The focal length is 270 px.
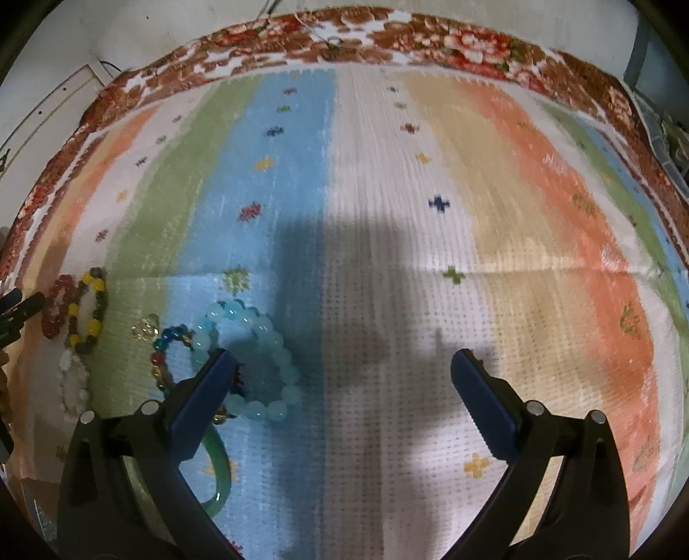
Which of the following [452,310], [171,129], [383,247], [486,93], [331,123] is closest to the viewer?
[452,310]

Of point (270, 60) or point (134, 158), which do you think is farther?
point (270, 60)

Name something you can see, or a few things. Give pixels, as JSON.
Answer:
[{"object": "light blue bead bracelet", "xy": [276, 344]}, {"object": "clear bead bracelet", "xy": [70, 380]}, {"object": "multicolour bracelet", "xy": [160, 357]}, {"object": "green bangle", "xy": [221, 466]}, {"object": "yellow-and-dark", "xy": [93, 310]}]

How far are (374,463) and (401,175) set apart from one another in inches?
7.99

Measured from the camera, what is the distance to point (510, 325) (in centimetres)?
14.2

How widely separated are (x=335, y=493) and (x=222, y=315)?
0.12 metres

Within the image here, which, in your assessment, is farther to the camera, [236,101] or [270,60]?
[270,60]

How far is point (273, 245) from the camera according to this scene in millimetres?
173

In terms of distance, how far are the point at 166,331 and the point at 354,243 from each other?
141mm

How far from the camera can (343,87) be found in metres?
0.30

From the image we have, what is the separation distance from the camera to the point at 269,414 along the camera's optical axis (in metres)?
0.12

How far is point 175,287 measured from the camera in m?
0.16

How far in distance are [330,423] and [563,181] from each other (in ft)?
1.08

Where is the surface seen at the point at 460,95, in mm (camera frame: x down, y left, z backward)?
(-271, -172, -295)

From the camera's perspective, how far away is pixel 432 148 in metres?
0.22

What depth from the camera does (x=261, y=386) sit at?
0.434 feet

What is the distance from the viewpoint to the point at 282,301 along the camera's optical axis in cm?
15.5

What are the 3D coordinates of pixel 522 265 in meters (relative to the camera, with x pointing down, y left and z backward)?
(-0.010, -0.130, -0.161)
